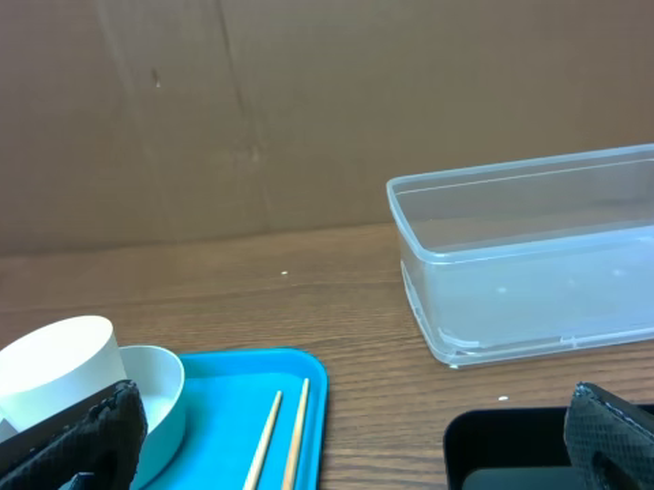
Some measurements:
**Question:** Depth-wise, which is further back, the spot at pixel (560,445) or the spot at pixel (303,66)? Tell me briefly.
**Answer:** The more distant is the spot at pixel (303,66).

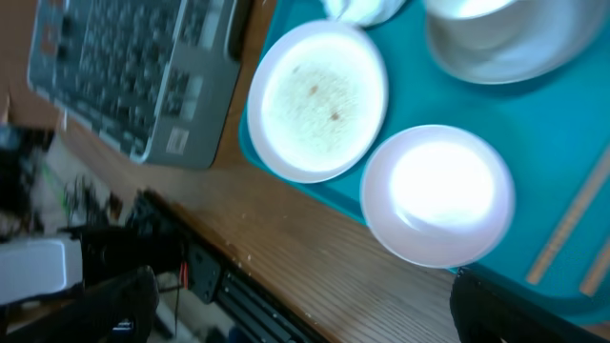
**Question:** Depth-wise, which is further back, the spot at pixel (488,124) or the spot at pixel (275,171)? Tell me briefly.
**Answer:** The more distant is the spot at pixel (275,171).

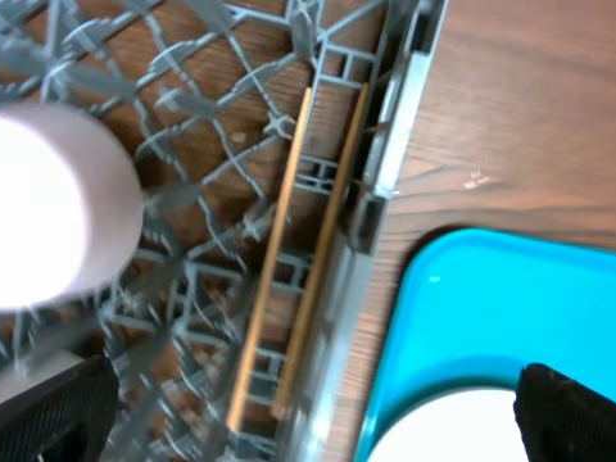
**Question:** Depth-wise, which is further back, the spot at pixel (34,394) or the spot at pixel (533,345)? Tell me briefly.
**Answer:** The more distant is the spot at pixel (533,345).

